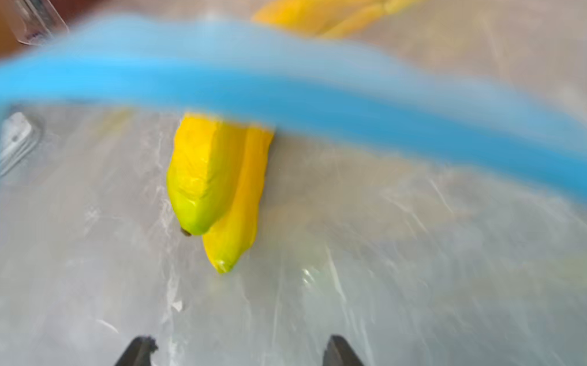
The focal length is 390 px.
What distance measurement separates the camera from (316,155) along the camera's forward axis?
0.842 feet

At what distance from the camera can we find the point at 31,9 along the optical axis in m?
0.296

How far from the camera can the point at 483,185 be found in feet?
0.718

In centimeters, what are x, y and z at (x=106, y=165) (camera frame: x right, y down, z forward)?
(-15.8, -1.4, 30.8)

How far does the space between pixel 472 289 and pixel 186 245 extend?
158 mm

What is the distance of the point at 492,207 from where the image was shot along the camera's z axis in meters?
0.212

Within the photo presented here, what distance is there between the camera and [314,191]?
24.4cm

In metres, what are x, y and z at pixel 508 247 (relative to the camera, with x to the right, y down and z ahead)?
(0.098, 0.026, 0.202)

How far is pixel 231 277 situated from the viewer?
0.751 feet

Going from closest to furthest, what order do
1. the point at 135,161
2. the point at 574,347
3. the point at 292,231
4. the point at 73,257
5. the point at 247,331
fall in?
the point at 574,347 < the point at 247,331 < the point at 292,231 < the point at 73,257 < the point at 135,161

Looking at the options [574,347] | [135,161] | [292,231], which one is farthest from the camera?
[135,161]

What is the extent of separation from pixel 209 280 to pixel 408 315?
0.107m

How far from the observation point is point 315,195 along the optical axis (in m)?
0.242

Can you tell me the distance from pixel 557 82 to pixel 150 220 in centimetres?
26.2

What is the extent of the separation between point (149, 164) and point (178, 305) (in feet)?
0.374

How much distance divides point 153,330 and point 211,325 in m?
0.037

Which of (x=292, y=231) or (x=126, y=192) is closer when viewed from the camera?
(x=292, y=231)

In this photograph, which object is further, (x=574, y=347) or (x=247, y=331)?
(x=247, y=331)

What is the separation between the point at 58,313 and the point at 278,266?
15.2cm

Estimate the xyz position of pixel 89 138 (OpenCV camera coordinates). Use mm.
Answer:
(-190, -39, 335)

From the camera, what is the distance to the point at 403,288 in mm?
203

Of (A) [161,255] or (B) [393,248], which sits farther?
(A) [161,255]

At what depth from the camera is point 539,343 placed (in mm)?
181
